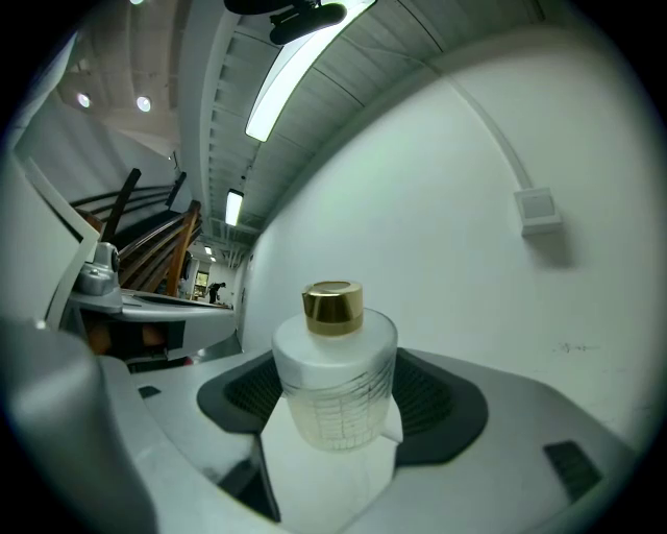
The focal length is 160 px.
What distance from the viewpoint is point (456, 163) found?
0.339 metres

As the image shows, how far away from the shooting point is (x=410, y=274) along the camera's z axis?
0.407m

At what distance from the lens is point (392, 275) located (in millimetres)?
452

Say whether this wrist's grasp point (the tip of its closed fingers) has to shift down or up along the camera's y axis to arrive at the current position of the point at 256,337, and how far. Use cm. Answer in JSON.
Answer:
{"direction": "down", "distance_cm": 69.2}

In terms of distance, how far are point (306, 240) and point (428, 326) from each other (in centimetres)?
85.6

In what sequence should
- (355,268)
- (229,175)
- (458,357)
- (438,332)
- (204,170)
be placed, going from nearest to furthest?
(458,357) < (438,332) < (355,268) < (204,170) < (229,175)

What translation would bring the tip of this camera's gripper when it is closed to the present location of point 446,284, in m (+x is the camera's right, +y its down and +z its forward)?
(0.264, -0.017, 0.219)

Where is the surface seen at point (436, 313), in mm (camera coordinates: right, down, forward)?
(233, 105, 328)

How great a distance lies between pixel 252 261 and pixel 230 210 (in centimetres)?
112.4

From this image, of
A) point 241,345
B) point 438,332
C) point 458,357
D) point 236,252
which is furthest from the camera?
point 236,252

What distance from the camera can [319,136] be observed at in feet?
3.978

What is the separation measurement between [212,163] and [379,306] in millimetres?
2486

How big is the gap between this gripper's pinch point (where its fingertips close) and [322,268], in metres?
0.672

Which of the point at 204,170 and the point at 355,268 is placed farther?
the point at 204,170

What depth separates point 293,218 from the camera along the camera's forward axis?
138.5 centimetres

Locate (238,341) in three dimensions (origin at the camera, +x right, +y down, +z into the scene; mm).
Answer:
(-1972, 1451, 2679)

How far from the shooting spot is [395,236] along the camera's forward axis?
47.4cm

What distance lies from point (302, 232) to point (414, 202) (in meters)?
0.827

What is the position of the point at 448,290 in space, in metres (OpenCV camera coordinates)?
(0.258, 0.050, 0.318)

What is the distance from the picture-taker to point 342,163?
0.890 meters

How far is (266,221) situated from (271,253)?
1324 millimetres

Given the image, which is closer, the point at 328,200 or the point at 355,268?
the point at 355,268

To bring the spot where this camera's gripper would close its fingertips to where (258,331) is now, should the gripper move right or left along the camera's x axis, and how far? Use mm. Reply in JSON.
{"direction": "left", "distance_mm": 816}

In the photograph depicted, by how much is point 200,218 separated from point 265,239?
5.450 feet

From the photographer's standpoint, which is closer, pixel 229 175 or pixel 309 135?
pixel 309 135

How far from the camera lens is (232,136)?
1160 mm

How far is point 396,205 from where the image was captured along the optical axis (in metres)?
0.495
